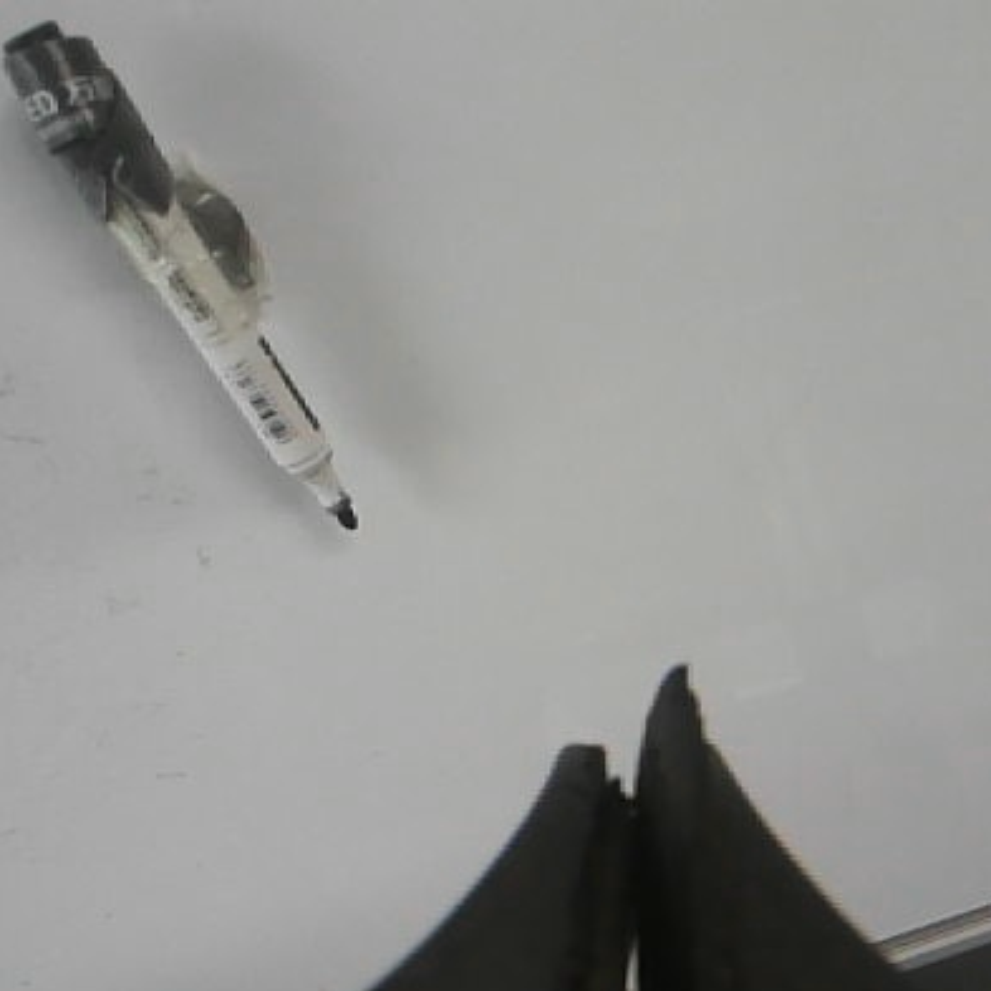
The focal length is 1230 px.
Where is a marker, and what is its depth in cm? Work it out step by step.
Location: (177, 228)
Endpoints: (162, 298), (249, 234)
Span in the image = √((249 - 162)² + (298 - 234)²) = 108 px
Real span ≈ 2.7 cm
Distance from the camera = focal length · real span / span in the image = 1230 · 2.7 / 108 = 30.8 cm
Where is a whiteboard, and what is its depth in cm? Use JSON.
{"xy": [951, 376], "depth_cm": 38.1}
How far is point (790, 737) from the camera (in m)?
0.422
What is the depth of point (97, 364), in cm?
31.7
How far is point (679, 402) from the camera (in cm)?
36.2
